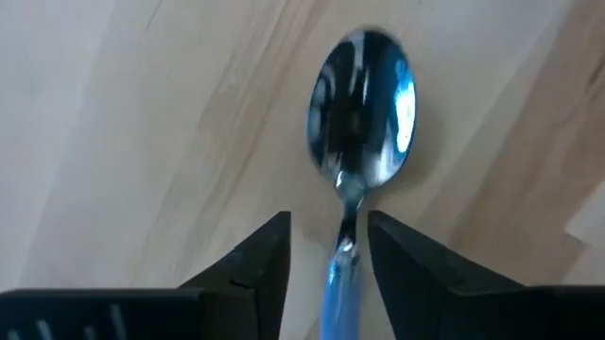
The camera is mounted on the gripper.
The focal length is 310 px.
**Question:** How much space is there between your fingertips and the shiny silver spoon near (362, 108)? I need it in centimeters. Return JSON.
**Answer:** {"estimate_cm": 4.2}

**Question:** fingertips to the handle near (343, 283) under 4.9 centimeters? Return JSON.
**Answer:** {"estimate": true}

